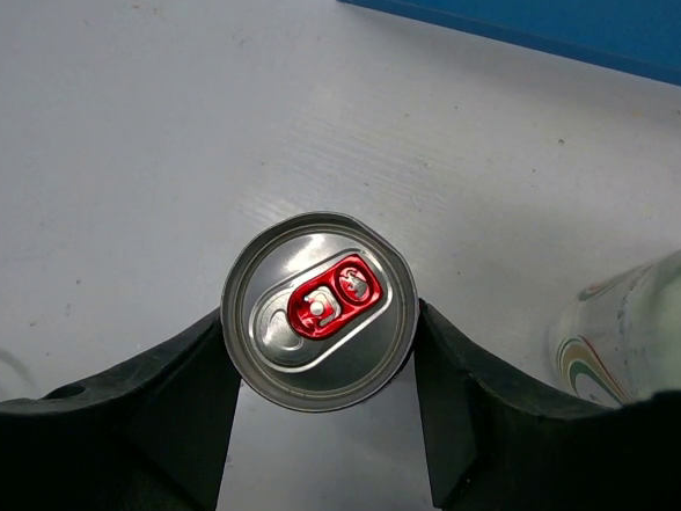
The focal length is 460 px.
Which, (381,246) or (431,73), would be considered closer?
(381,246)

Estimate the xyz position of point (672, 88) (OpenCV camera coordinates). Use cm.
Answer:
(18.3, -9.2, 24.7)

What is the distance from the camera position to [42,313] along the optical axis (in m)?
0.273

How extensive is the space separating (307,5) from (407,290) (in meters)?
0.246

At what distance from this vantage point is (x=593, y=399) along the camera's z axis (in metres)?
0.178

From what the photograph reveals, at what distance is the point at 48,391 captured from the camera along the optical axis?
0.262 metres

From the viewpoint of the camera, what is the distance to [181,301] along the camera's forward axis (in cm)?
26.2

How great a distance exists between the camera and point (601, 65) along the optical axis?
25.4 centimetres

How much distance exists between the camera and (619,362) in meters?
0.146

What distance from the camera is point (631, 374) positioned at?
0.458 ft

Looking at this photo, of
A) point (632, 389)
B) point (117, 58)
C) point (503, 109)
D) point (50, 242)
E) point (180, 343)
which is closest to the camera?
point (180, 343)

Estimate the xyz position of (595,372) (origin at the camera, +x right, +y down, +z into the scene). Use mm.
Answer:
(94, 43, 164)

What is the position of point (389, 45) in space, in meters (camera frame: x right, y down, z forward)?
(0.030, -0.128, 0.276)

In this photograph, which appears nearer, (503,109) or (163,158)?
(503,109)

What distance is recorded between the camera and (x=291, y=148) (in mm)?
272

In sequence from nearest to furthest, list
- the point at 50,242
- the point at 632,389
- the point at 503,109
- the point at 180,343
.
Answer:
the point at 180,343
the point at 632,389
the point at 503,109
the point at 50,242

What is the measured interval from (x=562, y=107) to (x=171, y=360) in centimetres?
24.9

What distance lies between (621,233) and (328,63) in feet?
0.635

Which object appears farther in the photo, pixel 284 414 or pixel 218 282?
pixel 218 282

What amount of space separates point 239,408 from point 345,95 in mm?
190

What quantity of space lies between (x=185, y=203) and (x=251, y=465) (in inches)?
6.03

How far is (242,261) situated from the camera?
0.397 feet

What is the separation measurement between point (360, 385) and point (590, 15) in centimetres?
25.8
